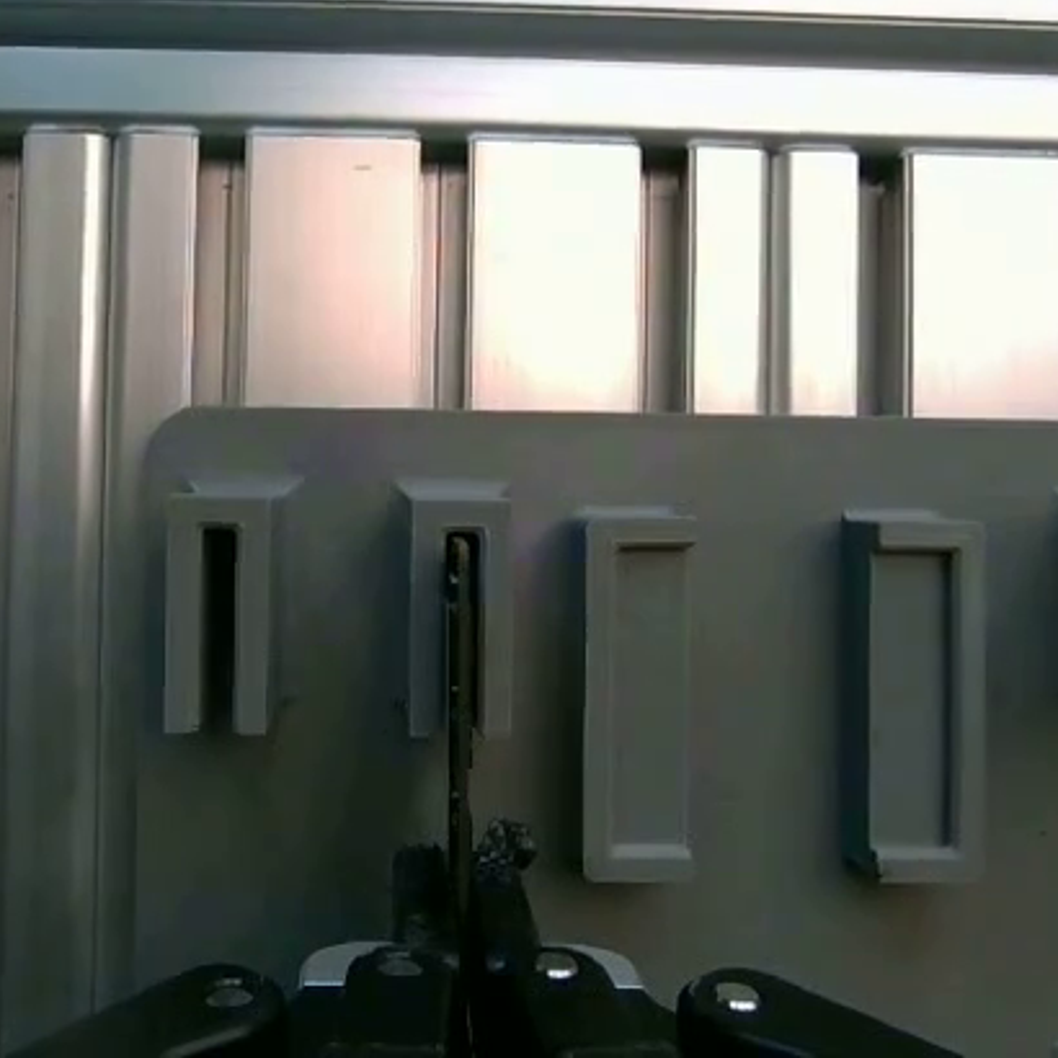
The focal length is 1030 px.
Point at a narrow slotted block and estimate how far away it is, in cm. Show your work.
Position in the image: (912, 747)
Edge pixels: (913, 512), (913, 881)
Size in the image = 881 - 512 = 369 px
Physical size ≈ 6.0 cm
Distance from the camera = focal length · physical size / size in the image = 1030 · 6.0 / 369 = 16.7 cm
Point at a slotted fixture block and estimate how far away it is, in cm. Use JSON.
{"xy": [236, 504], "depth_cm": 15.5}
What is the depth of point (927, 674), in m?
0.167
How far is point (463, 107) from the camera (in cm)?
18.3
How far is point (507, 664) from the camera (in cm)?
15.7
